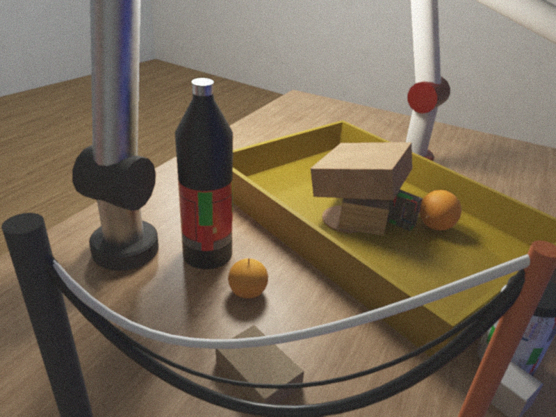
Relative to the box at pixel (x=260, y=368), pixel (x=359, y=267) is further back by 13.2 cm.
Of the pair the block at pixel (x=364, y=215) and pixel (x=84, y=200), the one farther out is pixel (x=84, y=200).
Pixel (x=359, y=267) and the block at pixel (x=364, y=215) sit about 18.4 cm from each other.
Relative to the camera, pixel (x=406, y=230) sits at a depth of 93.4 cm.
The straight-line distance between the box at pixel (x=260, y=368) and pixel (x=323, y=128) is 71.9 cm.
